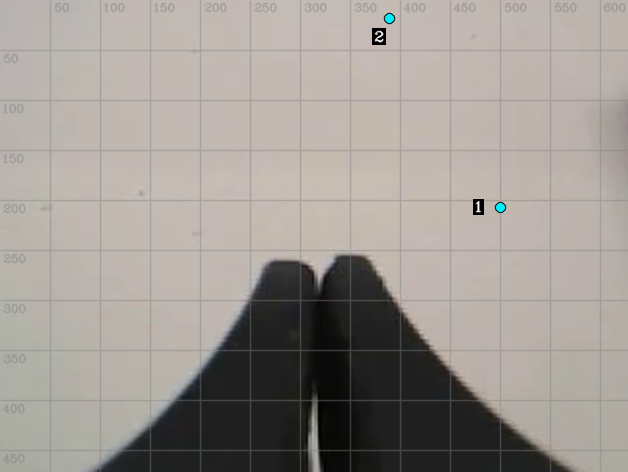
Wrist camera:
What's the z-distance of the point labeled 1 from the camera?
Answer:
44.0 centimetres.
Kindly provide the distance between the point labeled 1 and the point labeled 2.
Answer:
19.6 centimetres.
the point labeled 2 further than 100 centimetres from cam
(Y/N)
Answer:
N.
